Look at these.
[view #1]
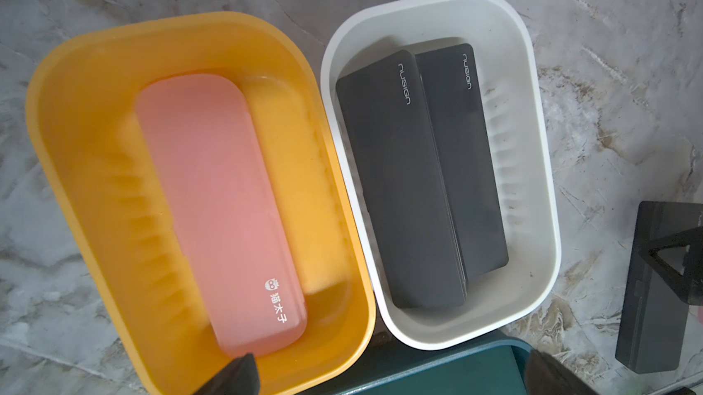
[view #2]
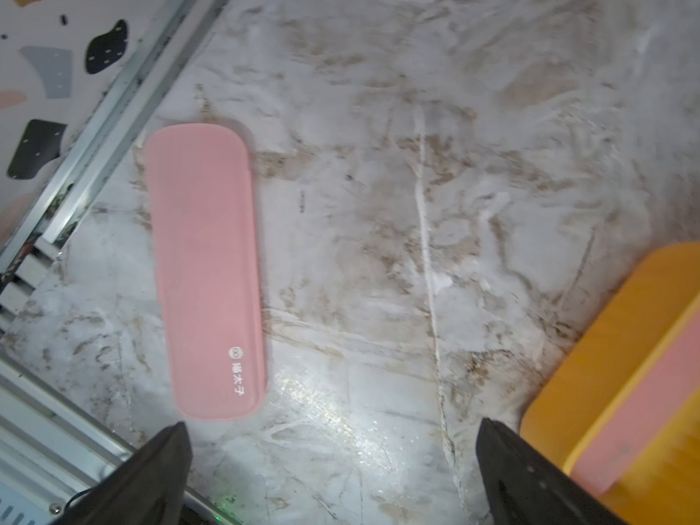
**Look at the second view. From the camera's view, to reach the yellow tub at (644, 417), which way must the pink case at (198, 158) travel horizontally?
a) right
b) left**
a

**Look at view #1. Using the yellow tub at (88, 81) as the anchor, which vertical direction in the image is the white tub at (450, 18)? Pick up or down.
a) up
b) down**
a

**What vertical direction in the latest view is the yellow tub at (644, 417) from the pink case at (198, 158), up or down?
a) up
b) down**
b

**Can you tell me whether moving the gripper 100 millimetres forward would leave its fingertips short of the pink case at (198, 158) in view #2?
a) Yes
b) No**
a

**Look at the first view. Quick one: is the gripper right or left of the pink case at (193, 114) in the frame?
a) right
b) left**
a

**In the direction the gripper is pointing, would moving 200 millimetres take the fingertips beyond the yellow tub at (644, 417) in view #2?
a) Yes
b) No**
a

